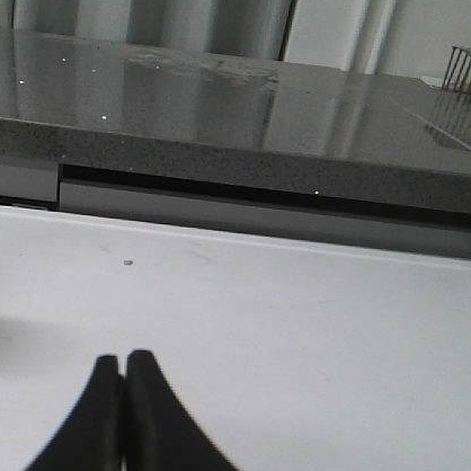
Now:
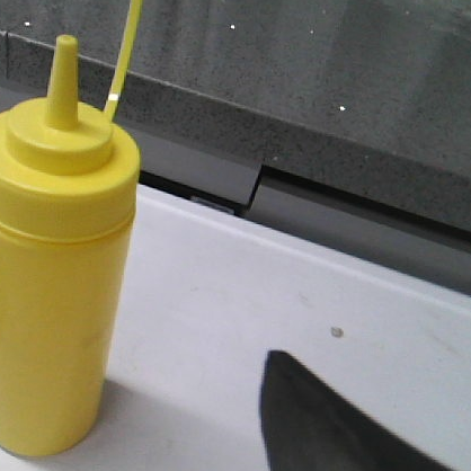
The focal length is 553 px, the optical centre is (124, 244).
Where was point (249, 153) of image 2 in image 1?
[44, 156]
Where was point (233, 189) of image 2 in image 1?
[43, 192]
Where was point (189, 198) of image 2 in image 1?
[11, 205]
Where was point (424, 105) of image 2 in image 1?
[162, 111]
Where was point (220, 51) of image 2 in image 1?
[12, 95]
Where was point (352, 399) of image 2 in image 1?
[140, 295]
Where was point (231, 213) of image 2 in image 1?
[45, 209]
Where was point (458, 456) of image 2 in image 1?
[213, 311]
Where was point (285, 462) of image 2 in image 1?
on the gripper
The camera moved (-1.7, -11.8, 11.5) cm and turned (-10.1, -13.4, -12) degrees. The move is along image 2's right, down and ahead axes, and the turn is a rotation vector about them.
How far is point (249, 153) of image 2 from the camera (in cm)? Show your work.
In image 1: (44, 156)
Lens distortion: small
With the camera's turn undone = (44, 156) rotated by (10.1, 13.4, 12) degrees = (204, 51)
Parallax in y = 51 - 153 = -102 px
Pixels from centre = 51 - 244 = -193 px
Depth = (focal length × move down - pixels from centre × move ahead) / parallax = (553 × (-11.8) - (-193) × 11.5) / (-102) = (-6525.4 - (-2219.5)) / (-102) = -4305.9 / (-102) = 42.2 cm
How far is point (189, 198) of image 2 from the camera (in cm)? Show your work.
In image 1: (11, 205)
Lens distortion: small
With the camera's turn undone = (11, 205) rotated by (10.1, 13.4, 12) degrees = (161, 97)
Parallax in y = 97 - 198 = -101 px
Pixels from centre = 97 - 244 = -147 px
Depth = (focal length × move down - pixels from centre × move ahead) / parallax = (553 × (-11.8) - (-147) × 11.5) / (-101) = (-6525.4 - (-1690.5)) / (-101) = -4834.9 / (-101) = 47.9 cm
